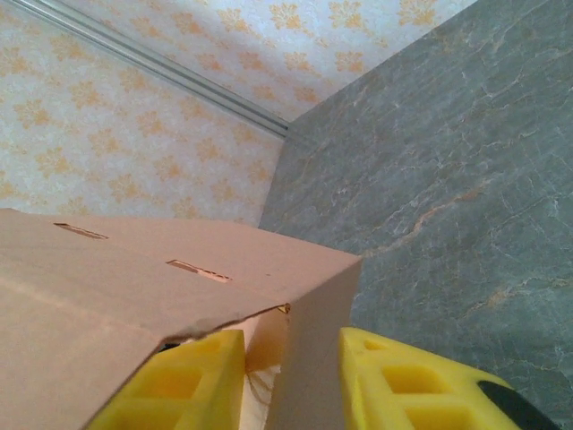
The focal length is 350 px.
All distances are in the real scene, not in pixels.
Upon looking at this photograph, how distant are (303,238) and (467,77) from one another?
319 mm

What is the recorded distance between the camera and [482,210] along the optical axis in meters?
0.307

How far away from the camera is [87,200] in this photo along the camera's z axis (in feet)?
2.114

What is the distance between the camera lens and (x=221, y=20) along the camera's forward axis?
565 millimetres

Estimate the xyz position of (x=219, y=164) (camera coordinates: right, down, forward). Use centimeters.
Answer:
(-15.4, -10.5, 76.8)

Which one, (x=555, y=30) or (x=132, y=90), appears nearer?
(x=555, y=30)

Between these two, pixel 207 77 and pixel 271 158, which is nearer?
pixel 207 77

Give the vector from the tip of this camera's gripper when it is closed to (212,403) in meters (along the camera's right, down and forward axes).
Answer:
(-0.014, -0.002, -0.033)

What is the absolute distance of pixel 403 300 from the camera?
0.348 metres

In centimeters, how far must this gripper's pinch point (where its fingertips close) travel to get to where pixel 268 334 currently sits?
1.0

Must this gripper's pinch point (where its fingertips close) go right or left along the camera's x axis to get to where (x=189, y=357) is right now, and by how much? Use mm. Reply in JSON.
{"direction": "left", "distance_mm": 22}

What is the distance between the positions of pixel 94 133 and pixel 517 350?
0.718m

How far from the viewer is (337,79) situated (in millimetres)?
622

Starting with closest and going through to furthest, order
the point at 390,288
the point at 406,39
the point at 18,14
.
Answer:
the point at 390,288, the point at 406,39, the point at 18,14

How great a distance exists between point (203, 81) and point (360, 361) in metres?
0.762

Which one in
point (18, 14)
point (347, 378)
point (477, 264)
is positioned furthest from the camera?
point (18, 14)

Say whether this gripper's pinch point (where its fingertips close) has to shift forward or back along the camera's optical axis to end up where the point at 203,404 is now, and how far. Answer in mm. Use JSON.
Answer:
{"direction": "back", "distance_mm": 35}

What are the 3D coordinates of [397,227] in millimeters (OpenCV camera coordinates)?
(120, 17, 391)

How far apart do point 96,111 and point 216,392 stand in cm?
73.3

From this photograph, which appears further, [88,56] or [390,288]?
[88,56]

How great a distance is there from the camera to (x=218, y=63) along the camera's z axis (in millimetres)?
677

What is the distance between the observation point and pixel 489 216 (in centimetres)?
29.9

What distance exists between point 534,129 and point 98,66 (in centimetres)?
72.2

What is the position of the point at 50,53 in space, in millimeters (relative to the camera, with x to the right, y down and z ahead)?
(-439, -291, 636)

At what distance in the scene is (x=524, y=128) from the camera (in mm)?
299

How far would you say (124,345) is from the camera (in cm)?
6.1

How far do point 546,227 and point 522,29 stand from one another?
20.9 cm
